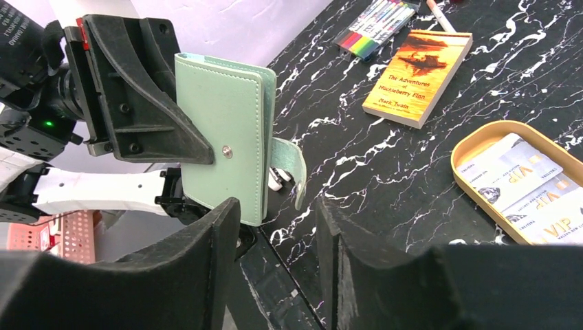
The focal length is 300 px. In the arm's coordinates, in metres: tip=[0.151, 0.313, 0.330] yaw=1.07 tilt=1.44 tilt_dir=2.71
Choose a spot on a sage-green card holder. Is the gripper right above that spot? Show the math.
Sage-green card holder: at (225, 89)
Where the gripper would land: (403, 291)
Error right in the picture ≈ -0.017 m
Error up in the picture ≈ 0.062 m
Picture right, in the arm's axes = (cos(yaw), sin(yaw)) = (cos(1.07), sin(1.07)) = (0.480, 0.877)
Picture up, in the arm's axes = (-sin(yaw), cos(yaw)) = (-0.877, 0.480)
Move = error right · picture right + error up · picture up = -0.017 · (0.480, 0.877) + 0.062 · (-0.877, 0.480) = (-0.063, 0.015) m
Goal = tip + move = (0.151, 0.313) + (-0.063, 0.015) = (0.088, 0.328) m
Length of the move = √((-0.063)² + 0.015²) = 0.065 m
Lined up (within 0.02 m)? 0.065 ≥ 0.02, so no
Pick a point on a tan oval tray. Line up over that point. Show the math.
Tan oval tray: at (487, 135)
Where the gripper would land: (403, 291)
Error right in the picture ≈ 0.150 m
Error up in the picture ≈ 0.174 m
Picture right, in the arm's axes = (cos(yaw), sin(yaw)) = (cos(1.07), sin(1.07)) = (0.480, 0.877)
Picture up, in the arm's axes = (-sin(yaw), cos(yaw)) = (-0.877, 0.480)
Move = error right · picture right + error up · picture up = 0.150 · (0.480, 0.877) + 0.174 · (-0.877, 0.480) = (-0.081, 0.215) m
Goal = tip + move = (0.151, 0.313) + (-0.081, 0.215) = (0.070, 0.528) m
Length of the move = √((-0.081)² + 0.215²) = 0.230 m
Lined up to begin with (within 0.02 m)? 0.230 ≥ 0.02, so no
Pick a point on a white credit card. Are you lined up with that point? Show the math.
White credit card: at (559, 185)
Where the gripper would land: (403, 291)
Error right in the picture ≈ 0.199 m
Error up in the picture ≈ 0.094 m
Picture right, in the arm's axes = (cos(yaw), sin(yaw)) = (cos(1.07), sin(1.07)) = (0.480, 0.877)
Picture up, in the arm's axes = (-sin(yaw), cos(yaw)) = (-0.877, 0.480)
Move = error right · picture right + error up · picture up = 0.199 · (0.480, 0.877) + 0.094 · (-0.877, 0.480) = (0.013, 0.220) m
Goal = tip + move = (0.151, 0.313) + (0.013, 0.220) = (0.164, 0.533) m
Length of the move = √(0.013² + 0.220²) = 0.220 m
Lined up (within 0.02 m)? 0.220 ≥ 0.02, so no
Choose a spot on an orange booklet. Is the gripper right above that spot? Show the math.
Orange booklet: at (419, 71)
Where the gripper would land: (403, 291)
Error right in the picture ≈ 0.099 m
Error up in the picture ≈ 0.328 m
Picture right, in the arm's axes = (cos(yaw), sin(yaw)) = (cos(1.07), sin(1.07)) = (0.480, 0.877)
Picture up, in the arm's axes = (-sin(yaw), cos(yaw)) = (-0.877, 0.480)
Move = error right · picture right + error up · picture up = 0.099 · (0.480, 0.877) + 0.328 · (-0.877, 0.480) = (-0.240, 0.244) m
Goal = tip + move = (0.151, 0.313) + (-0.240, 0.244) = (-0.089, 0.557) m
Length of the move = √((-0.240)² + 0.244²) = 0.342 m
Lined up (within 0.02 m)? 0.342 ≥ 0.02, so no
